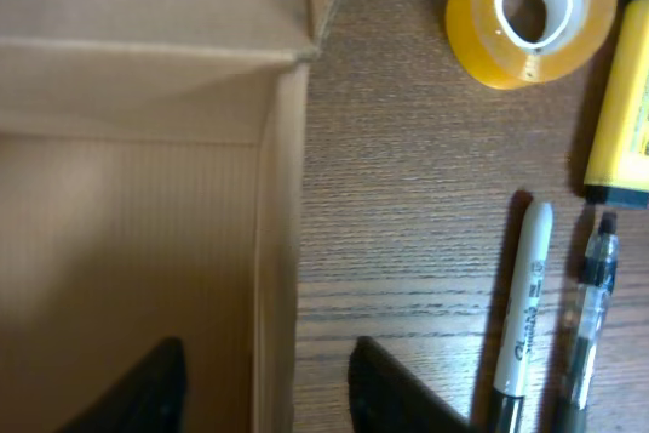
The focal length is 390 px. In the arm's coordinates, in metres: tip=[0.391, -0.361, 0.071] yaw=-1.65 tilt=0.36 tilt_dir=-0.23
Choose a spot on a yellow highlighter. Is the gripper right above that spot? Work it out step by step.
Yellow highlighter: pixel (625, 161)
Spot straight below the gripper: (263, 280)
Gap right in the picture ≈ 0.147 m
Gap up in the picture ≈ 0.051 m
Picture right, in the arm's axes = (cos(yaw), sin(yaw)) = (cos(-1.65), sin(-1.65)) = (-0.079, -0.997)
Picture up, in the arm's axes = (-sin(yaw), cos(yaw)) = (0.997, -0.079)
Move = gap right × picture right + gap up × picture up = 0.147 × (-0.079, -0.997) + 0.051 × (0.997, -0.079) = (0.039, -0.151) m
Goal = tip + move = (0.391, -0.361) + (0.039, -0.151) = (0.430, -0.512) m
Length of the move = √(0.039² + (-0.151)²) = 0.156 m
Lined up (within 0.02 m)? 0.156 ≥ 0.02, so no
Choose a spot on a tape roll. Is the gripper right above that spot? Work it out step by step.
Tape roll: pixel (509, 62)
Spot straight below the gripper: (263, 280)
Gap right in the picture ≈ 0.093 m
Gap up in the picture ≈ 0.088 m
Picture right, in the arm's axes = (cos(yaw), sin(yaw)) = (cos(-1.65), sin(-1.65)) = (-0.079, -0.997)
Picture up, in the arm's axes = (-sin(yaw), cos(yaw)) = (0.997, -0.079)
Move = gap right × picture right + gap up × picture up = 0.093 × (-0.079, -0.997) + 0.088 × (0.997, -0.079) = (0.080, -0.100) m
Goal = tip + move = (0.391, -0.361) + (0.080, -0.100) = (0.471, -0.461) m
Length of the move = √(0.080² + (-0.100)²) = 0.128 m
Lined up (within 0.02 m)? 0.128 ≥ 0.02, so no
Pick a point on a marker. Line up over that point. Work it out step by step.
Marker: pixel (506, 403)
Spot straight below the gripper: (263, 280)
Gap right in the picture ≈ 0.110 m
Gap up in the picture ≈ -0.057 m
Picture right, in the arm's axes = (cos(yaw), sin(yaw)) = (cos(-1.65), sin(-1.65)) = (-0.079, -0.997)
Picture up, in the arm's axes = (-sin(yaw), cos(yaw)) = (0.997, -0.079)
Move = gap right × picture right + gap up × picture up = 0.110 × (-0.079, -0.997) + (-0.057) × (0.997, -0.079) = (-0.066, -0.105) m
Goal = tip + move = (0.391, -0.361) + (-0.066, -0.105) = (0.325, -0.466) m
Length of the move = √((-0.066)² + (-0.105)²) = 0.124 m
Lined up before the move (within 0.02 m)? 0.124 ≥ 0.02, so no
